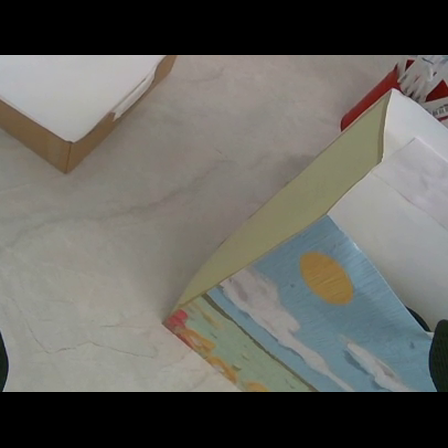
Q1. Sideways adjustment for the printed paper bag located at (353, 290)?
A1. 0.064 metres to the right.

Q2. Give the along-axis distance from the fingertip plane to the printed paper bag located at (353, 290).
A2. 0.090 metres.

